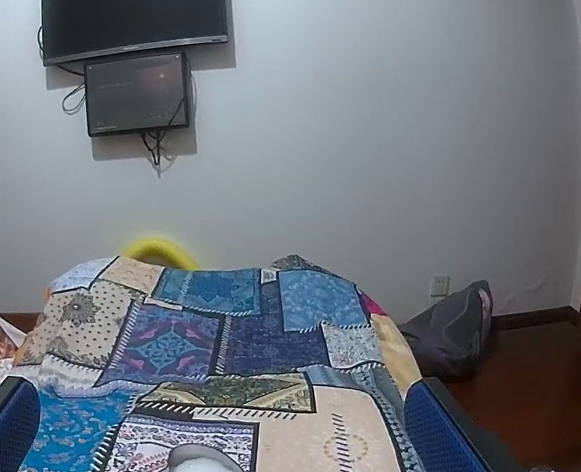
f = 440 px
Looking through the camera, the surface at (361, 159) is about 1.70 m away.
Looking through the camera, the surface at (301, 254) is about 1.77 m away.
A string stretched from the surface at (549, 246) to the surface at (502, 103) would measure 0.72 m.
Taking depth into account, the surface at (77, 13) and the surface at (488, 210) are 1.85 m apart.
